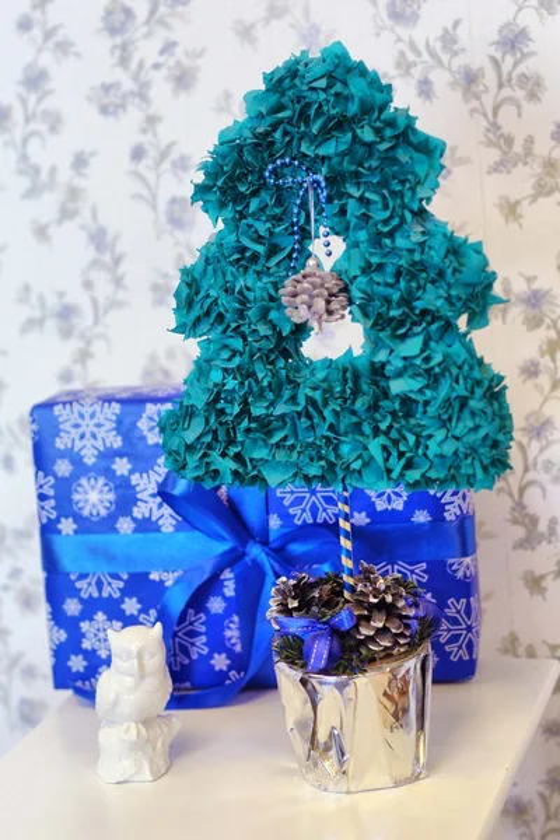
The real-world width of the white owl figurine is close to 0.05 metres.
The longest measurement of the white owl figurine is around 0.10 metres.
The real width of the silver metallic pot is roughly 0.09 metres.
Physically, the blue gift box is about 0.32 metres in length.
Measured along its longest side, the blue satin ribbon at [231, 549] is about 0.31 metres.
